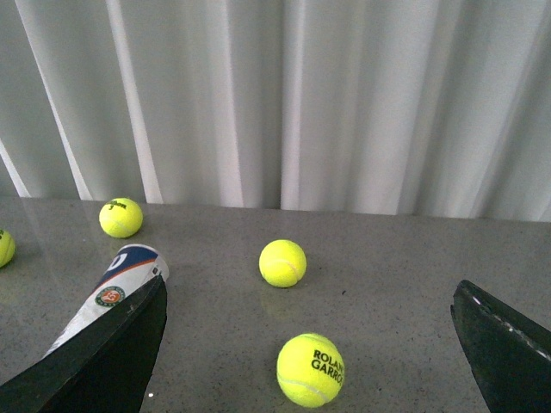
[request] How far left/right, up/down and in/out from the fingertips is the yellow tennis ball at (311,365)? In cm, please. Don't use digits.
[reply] Two centimetres to the right, twenty-two centimetres down, thirteen centimetres forward.
